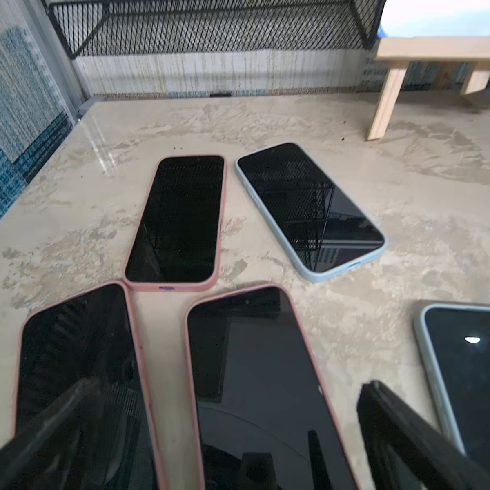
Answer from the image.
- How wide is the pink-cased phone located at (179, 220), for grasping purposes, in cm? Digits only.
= 7.1
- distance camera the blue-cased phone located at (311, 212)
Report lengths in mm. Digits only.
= 232
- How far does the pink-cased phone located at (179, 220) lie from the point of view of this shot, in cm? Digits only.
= 23.8
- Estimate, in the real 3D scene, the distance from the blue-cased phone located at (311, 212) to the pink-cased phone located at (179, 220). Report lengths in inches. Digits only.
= 4.5
